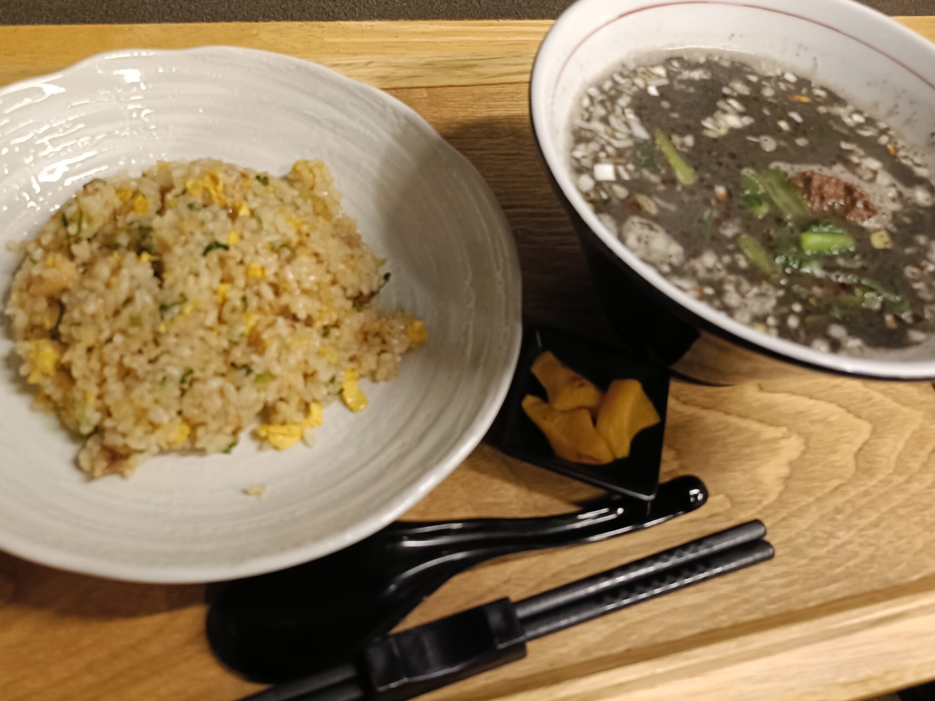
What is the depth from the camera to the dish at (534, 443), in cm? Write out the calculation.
Edge pixels: (494, 419), (659, 477)
Actual size across the line of sight ~ 7.1 cm
Size in the image = sqrt((659 - 494)**2 + (477 - 419)**2) = 175 px
Focal length ~ 840 px
Distance from the camera = focal length * actual size / size in the image = 840 * 7.1 / 175 = 34.1 cm
